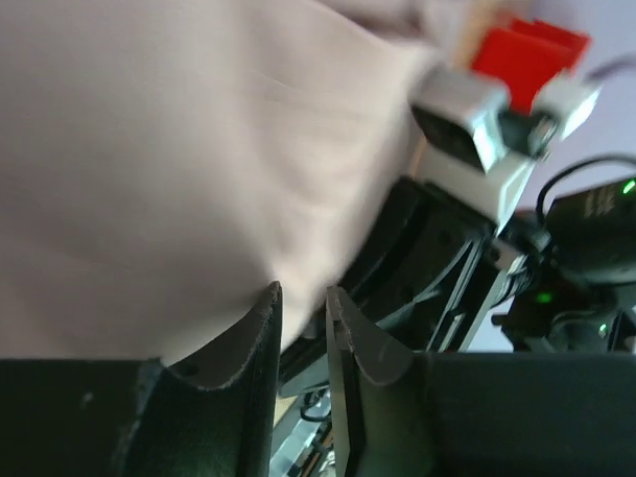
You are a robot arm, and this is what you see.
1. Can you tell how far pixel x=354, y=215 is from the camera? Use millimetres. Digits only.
202
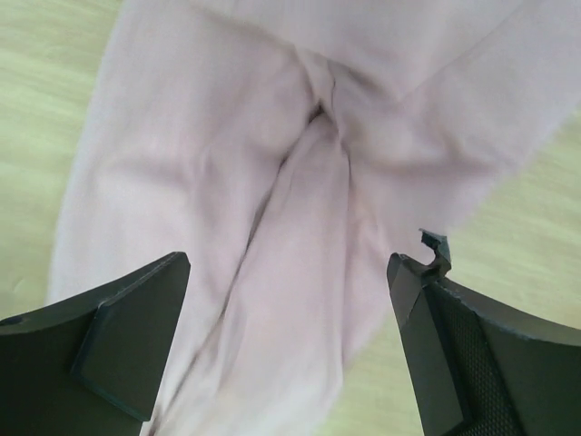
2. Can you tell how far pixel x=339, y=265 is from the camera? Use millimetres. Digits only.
221
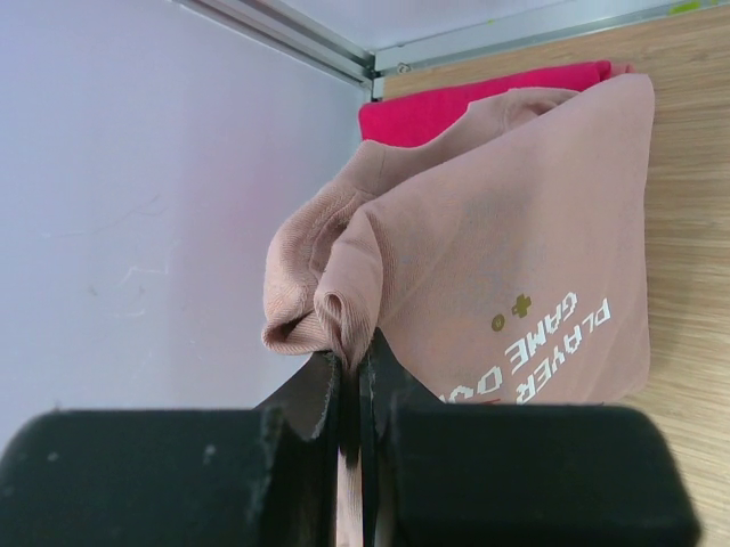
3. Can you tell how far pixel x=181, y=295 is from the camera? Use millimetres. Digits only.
392
